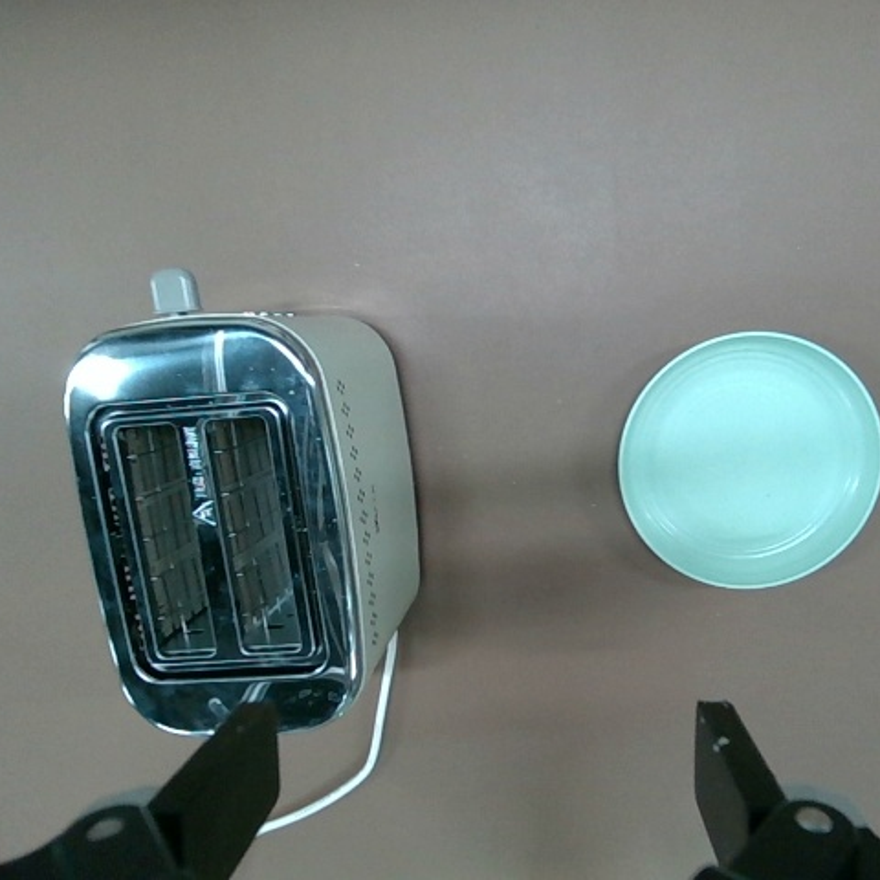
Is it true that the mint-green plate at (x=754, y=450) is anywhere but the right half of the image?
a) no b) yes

a

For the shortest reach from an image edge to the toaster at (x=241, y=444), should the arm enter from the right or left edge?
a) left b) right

a

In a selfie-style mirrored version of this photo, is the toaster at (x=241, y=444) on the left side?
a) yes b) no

b

